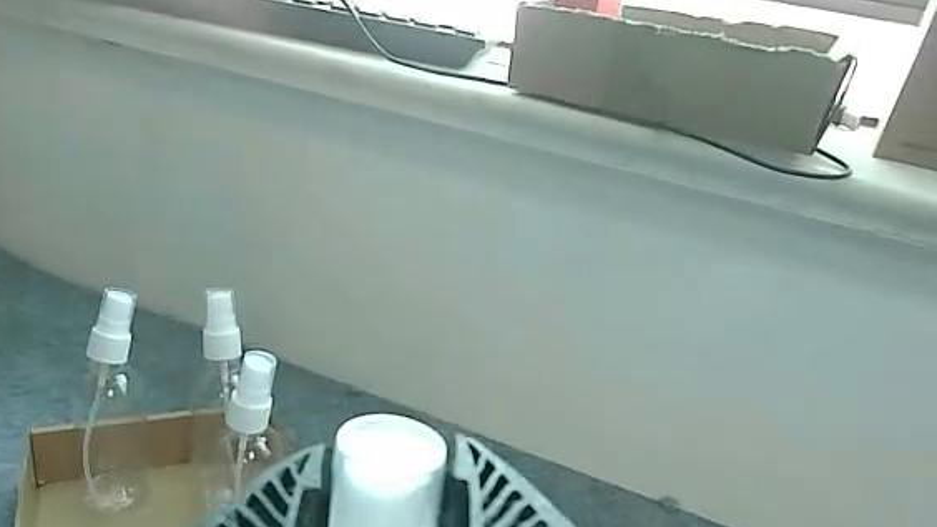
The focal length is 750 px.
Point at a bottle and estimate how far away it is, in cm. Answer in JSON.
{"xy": [112, 418], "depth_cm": 44.9}
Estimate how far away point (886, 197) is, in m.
0.393
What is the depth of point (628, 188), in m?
0.477
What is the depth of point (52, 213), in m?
0.707
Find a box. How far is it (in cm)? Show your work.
Location: (710, 77)
Edge pixels: (513, 47), (837, 97)
Apparent size = √((837 − 513)² + (97 − 47)²) = 328 px
Actual size ≈ 17.5 cm
Distance = focal length × actual size ÷ apparent size = 750 × 17.5 ÷ 328 = 40.0 cm
